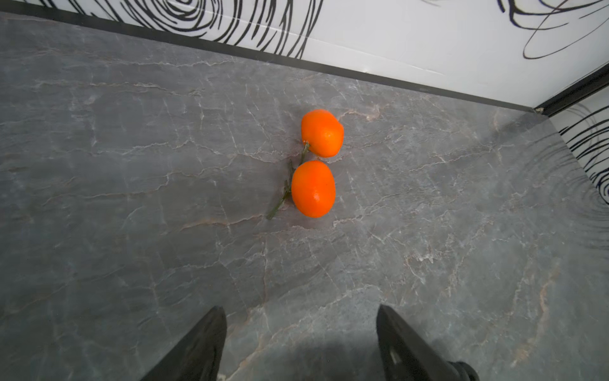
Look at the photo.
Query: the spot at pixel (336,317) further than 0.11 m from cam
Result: yes
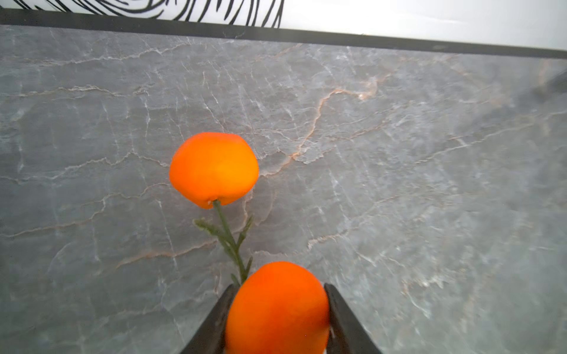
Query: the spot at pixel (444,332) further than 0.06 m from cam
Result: yes
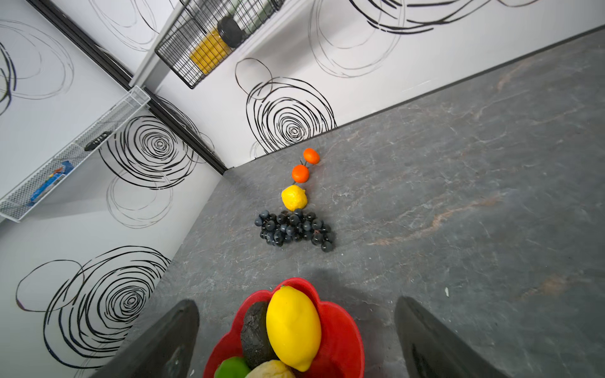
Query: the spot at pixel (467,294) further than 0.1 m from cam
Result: yes
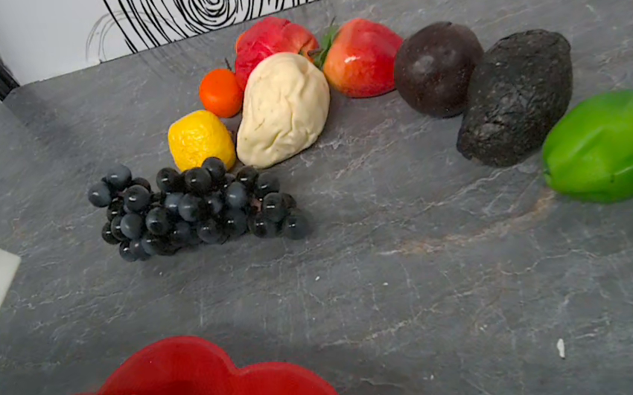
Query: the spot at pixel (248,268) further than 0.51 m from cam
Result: no
